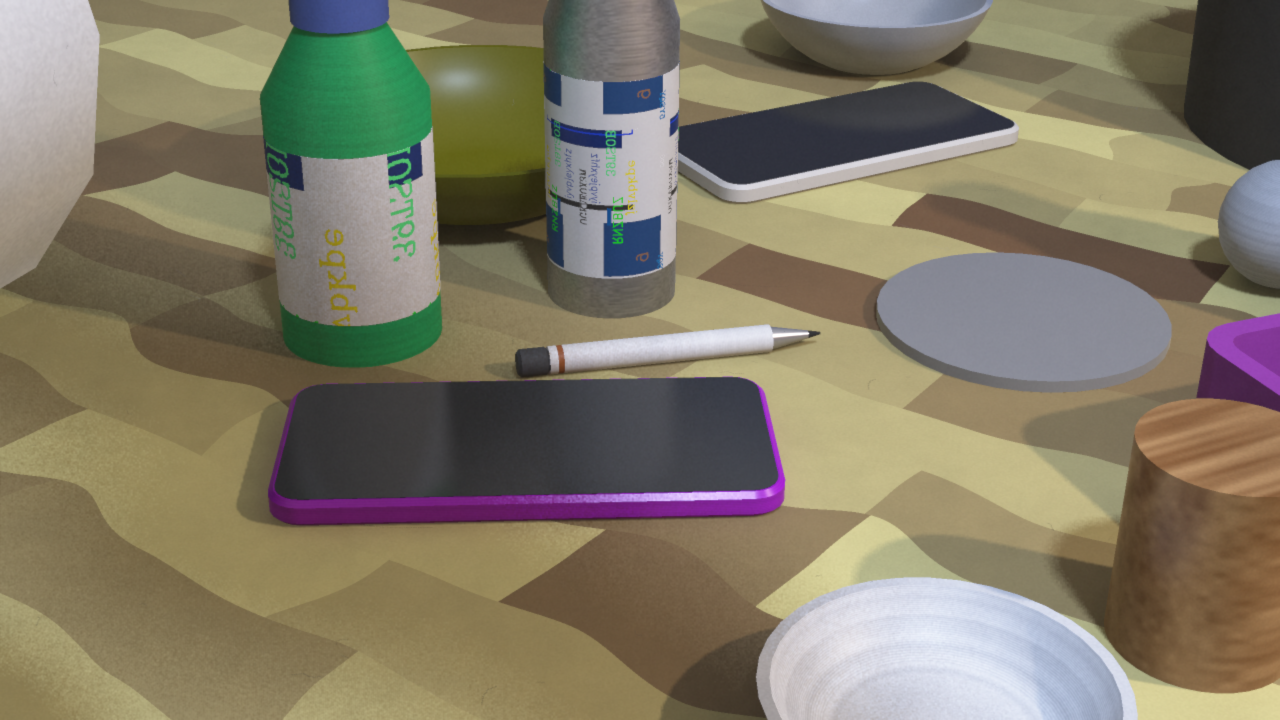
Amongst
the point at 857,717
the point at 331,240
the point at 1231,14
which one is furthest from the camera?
the point at 1231,14

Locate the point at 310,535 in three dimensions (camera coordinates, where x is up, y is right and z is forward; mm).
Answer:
(-48, -90, 475)

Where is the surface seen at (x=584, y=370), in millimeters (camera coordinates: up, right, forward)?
(-3, -18, 557)

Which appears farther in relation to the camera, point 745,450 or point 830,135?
point 830,135

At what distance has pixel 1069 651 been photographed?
409mm

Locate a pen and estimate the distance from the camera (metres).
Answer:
[655, 349], 0.558 metres

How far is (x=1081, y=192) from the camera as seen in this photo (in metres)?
0.695

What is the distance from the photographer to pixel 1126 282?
24.09 inches

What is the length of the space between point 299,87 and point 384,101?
0.084 feet

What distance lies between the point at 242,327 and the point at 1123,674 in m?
0.319

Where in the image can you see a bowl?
(876, 42)

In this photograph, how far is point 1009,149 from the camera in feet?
2.417

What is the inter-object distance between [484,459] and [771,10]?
384 millimetres

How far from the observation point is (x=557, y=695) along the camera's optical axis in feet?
1.363

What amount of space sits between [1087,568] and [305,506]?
211 millimetres

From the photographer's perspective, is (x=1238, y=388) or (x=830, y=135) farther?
(x=830, y=135)

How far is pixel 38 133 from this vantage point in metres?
0.218

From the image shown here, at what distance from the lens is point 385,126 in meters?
0.527

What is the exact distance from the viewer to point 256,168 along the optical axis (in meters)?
0.711
